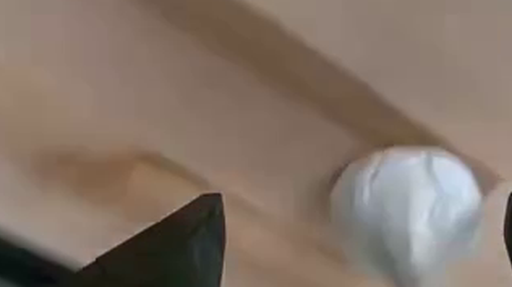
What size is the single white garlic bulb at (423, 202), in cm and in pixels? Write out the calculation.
Actual size ≈ 3.0 cm
Endpoints: (365, 263), (463, 162)
Size in pixels = √((463 − 365)² + (263 − 162)²) = 141 px
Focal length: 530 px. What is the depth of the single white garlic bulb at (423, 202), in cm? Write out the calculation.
Depth = focal length × actual size / size in pixels = 530 × 3.0 / 141 = 11.3 cm
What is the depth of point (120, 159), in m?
0.123
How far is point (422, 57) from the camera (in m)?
0.105
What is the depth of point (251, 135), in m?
0.117
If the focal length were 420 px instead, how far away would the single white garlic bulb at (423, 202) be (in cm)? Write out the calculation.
Depth = focal length × actual size / size in pixels = 420 × 3.0 / 141 = 8.9 cm
